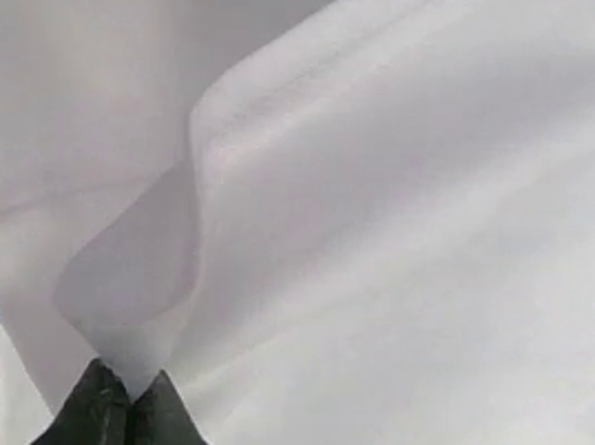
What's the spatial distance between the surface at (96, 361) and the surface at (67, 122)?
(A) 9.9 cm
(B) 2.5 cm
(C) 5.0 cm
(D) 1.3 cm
A

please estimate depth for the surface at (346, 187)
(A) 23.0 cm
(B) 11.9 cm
A

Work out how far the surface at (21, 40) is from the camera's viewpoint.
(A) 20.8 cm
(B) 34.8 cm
A

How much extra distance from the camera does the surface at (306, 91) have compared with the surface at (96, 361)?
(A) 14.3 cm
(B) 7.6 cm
B

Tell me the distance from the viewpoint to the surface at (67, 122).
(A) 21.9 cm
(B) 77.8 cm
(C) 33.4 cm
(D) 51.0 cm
A

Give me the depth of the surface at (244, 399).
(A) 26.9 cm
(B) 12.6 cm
A

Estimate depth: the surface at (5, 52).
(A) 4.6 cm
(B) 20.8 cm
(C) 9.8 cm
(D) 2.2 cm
B

